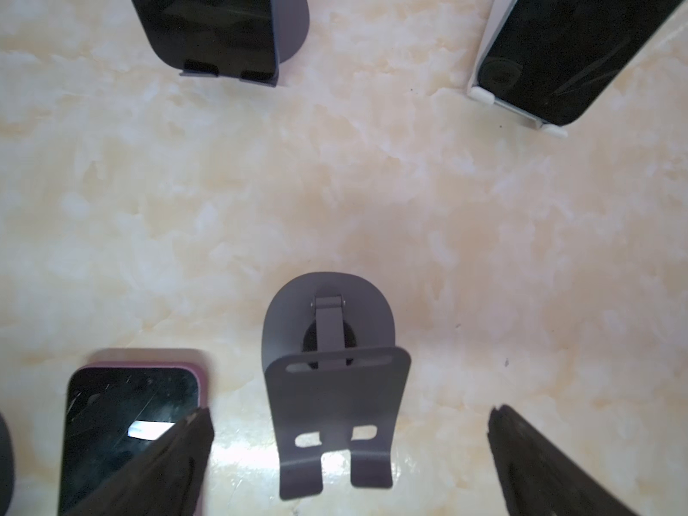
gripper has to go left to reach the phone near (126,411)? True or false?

true

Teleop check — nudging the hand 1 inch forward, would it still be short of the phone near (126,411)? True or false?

true

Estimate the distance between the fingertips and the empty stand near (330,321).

2.9 inches

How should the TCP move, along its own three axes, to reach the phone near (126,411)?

4.7 inches to the left, then 2.1 inches down, then 1.8 inches forward

